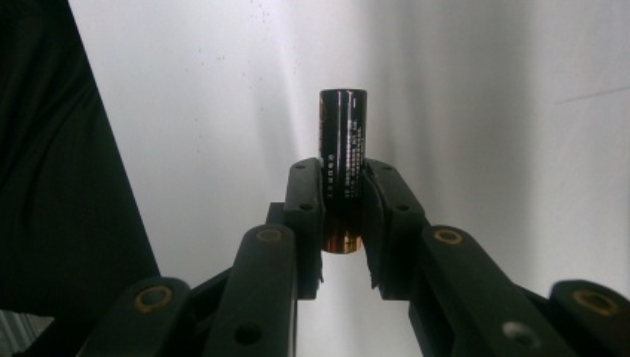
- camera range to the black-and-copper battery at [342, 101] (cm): 9.7
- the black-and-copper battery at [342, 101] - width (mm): 13
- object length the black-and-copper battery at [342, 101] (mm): 53
